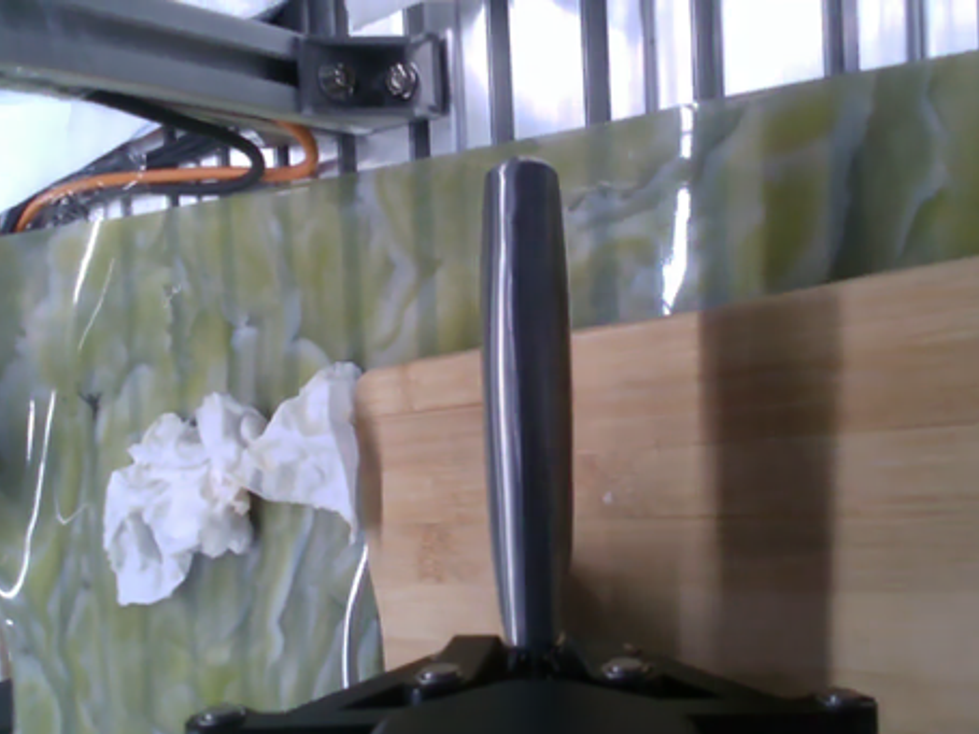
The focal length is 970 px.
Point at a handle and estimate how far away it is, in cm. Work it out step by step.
Pixel: (526, 304)
Edges: (521, 160), (533, 650)
Span in pixels = sqrt((533 - 521)**2 + (650 - 160)**2) = 490 px
True span ~ 7.8 cm
Depth = focal length * true span / span in pixels = 970 * 7.8 / 490 = 15.4 cm
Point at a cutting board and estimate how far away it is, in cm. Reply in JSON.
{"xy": [902, 459], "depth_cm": 23.9}
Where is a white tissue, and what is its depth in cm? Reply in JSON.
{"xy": [214, 459], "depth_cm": 41.6}
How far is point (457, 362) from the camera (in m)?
0.328
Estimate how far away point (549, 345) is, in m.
0.154
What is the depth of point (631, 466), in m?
0.286
